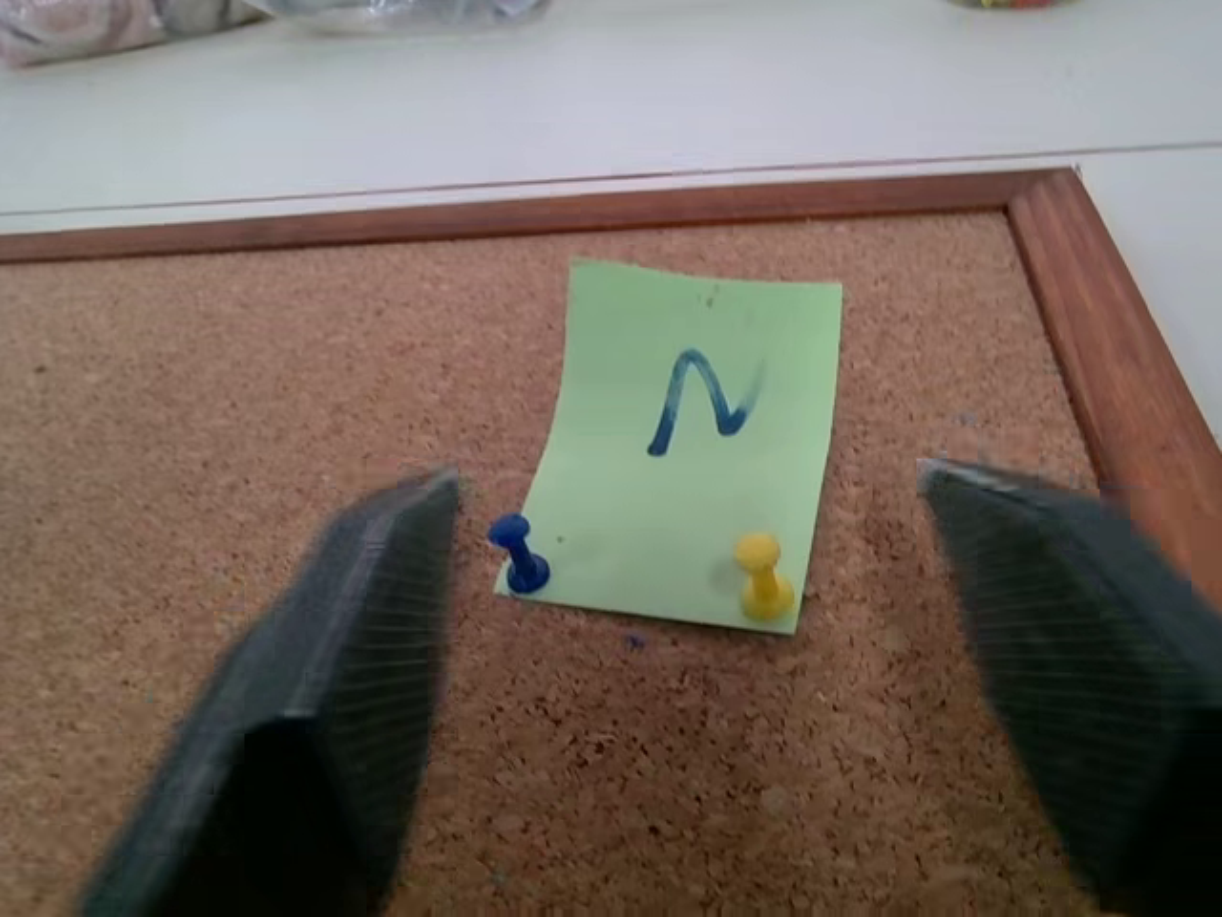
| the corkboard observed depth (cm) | 17.7 |
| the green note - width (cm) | 5.3 |
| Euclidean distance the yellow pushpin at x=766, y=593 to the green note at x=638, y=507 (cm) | 3.1 |
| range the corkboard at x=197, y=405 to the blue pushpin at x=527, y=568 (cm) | 10.5 |
